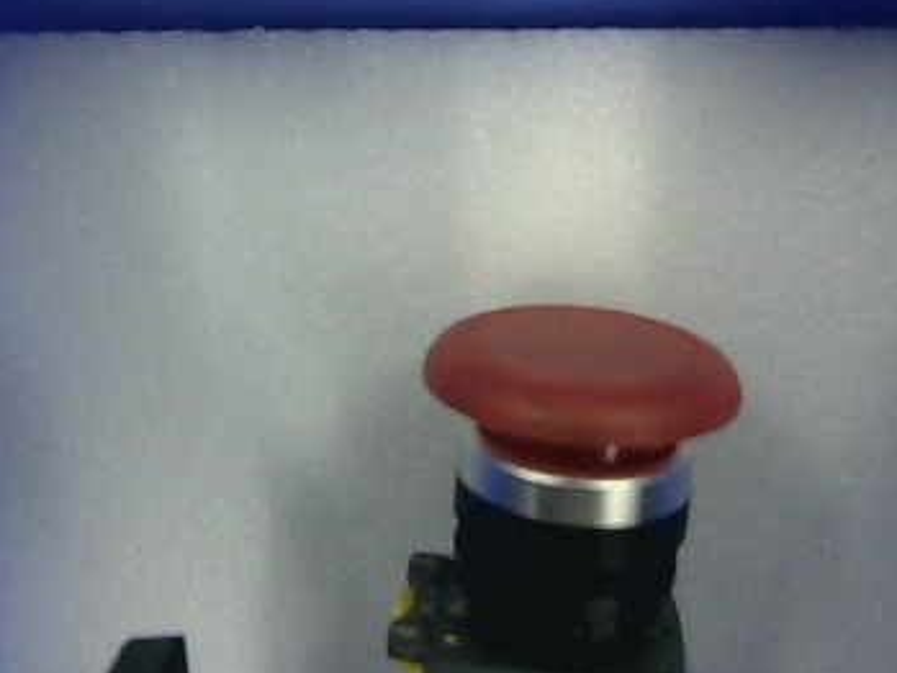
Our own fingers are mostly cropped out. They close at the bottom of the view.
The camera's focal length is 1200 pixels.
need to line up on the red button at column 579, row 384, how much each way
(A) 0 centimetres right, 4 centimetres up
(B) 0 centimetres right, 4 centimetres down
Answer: A
